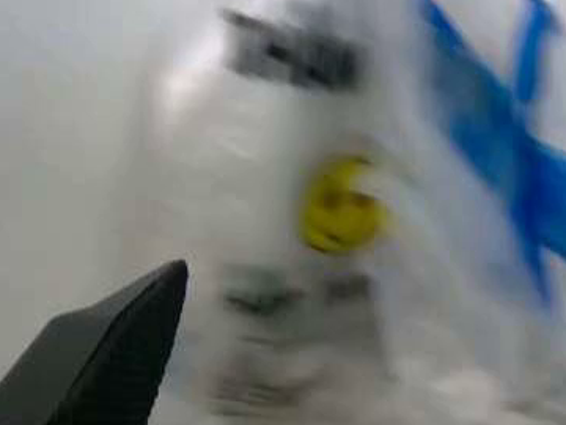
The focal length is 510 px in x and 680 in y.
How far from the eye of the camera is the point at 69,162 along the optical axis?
0.408 meters

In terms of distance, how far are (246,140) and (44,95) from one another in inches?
5.64

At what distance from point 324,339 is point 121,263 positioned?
177 mm

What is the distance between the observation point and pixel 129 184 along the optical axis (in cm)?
42.2

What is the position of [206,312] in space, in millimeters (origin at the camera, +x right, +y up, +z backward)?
(-60, -60, -414)

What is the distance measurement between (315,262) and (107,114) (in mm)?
179

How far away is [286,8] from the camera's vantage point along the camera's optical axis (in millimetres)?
363

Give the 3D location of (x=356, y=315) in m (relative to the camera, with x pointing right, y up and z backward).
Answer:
(0.066, -0.070, -0.450)

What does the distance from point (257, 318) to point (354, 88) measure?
0.159m

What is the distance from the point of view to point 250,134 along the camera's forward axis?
1.260 feet

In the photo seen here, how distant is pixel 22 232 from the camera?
418 millimetres

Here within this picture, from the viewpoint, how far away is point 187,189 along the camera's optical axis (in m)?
0.387

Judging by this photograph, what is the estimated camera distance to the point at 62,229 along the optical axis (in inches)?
16.66

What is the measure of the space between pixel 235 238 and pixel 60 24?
16.1 cm

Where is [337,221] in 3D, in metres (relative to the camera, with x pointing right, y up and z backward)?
(0.045, -0.006, -0.416)

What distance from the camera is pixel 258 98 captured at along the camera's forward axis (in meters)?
0.377

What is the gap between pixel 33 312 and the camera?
1.453 ft

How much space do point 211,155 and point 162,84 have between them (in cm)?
4.8
